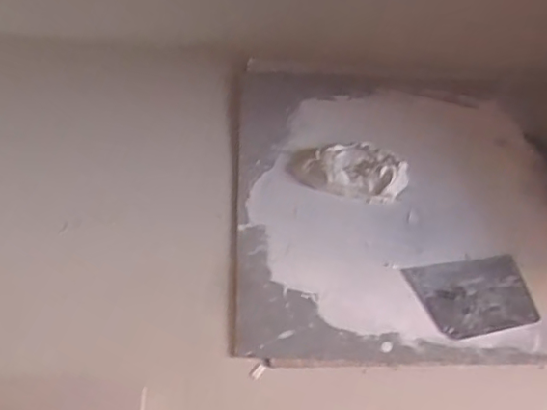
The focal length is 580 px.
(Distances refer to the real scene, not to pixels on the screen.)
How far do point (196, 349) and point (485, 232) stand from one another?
39.8 cm

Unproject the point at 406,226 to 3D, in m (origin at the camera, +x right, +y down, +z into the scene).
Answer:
(0.170, 0.027, 0.739)

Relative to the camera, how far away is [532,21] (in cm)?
78.0

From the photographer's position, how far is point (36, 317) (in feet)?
1.93

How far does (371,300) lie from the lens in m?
0.66

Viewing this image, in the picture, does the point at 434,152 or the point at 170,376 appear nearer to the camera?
the point at 170,376

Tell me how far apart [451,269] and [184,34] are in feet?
1.85

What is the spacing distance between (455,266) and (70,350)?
450 millimetres

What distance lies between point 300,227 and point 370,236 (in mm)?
89

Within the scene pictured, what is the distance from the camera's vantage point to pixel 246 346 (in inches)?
23.99

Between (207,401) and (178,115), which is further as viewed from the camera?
(178,115)

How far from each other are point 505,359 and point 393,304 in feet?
0.43

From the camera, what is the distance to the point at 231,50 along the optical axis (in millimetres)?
924

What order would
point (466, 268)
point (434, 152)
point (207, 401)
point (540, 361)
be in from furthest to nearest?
point (434, 152) → point (466, 268) → point (540, 361) → point (207, 401)

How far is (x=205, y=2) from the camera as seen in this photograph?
848 millimetres

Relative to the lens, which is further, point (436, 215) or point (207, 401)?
point (436, 215)

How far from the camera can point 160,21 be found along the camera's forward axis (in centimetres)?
94.4

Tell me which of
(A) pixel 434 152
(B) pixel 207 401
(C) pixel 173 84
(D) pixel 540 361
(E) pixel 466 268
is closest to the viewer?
(B) pixel 207 401

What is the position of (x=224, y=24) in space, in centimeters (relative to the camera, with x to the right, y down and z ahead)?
(-7.5, -27.3, 87.2)

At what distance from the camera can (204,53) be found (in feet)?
3.13

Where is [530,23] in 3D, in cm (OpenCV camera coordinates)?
(34.6, -24.4, 78.7)

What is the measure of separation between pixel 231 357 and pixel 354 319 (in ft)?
0.47

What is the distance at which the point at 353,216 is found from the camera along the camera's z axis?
2.422 feet
